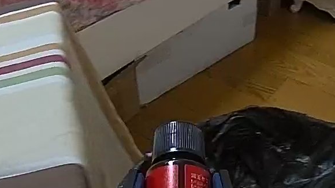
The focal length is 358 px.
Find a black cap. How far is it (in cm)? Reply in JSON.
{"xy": [177, 138], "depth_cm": 12.7}
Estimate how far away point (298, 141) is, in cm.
33.8
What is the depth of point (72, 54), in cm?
33.9
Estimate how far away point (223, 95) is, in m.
1.268
